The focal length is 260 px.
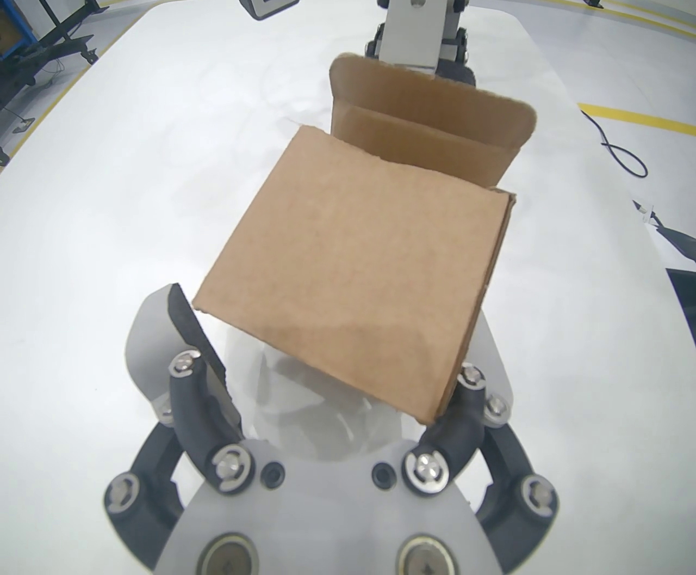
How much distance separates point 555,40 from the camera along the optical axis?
1492mm

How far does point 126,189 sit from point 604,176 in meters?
0.420

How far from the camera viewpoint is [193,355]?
7.9cm

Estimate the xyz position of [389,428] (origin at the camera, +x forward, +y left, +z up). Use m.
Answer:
(0.135, -0.030, -0.071)

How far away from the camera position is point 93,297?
0.549 ft

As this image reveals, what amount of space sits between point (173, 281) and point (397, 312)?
0.155 meters

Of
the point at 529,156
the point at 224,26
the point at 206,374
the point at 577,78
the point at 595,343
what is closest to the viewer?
the point at 206,374

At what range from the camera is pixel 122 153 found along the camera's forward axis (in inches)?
8.96

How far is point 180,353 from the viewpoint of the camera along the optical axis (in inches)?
3.10

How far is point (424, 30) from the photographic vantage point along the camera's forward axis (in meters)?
0.084

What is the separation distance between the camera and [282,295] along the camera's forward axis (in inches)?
3.62

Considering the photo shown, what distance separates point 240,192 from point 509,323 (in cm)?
21.3

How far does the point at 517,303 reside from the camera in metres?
0.165

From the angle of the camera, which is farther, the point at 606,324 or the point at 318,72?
the point at 318,72

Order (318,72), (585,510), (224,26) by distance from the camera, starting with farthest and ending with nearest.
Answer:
(224,26)
(318,72)
(585,510)

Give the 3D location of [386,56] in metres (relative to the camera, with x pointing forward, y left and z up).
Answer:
(0.088, -0.019, 0.084)

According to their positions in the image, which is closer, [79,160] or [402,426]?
[402,426]

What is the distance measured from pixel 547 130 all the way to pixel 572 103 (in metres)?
0.080

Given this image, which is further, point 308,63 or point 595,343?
point 308,63

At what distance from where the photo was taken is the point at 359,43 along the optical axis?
0.306 metres

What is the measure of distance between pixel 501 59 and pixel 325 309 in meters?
0.420

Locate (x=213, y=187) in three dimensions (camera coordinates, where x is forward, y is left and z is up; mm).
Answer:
(207, 96, 85)

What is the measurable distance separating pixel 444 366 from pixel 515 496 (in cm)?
3.6
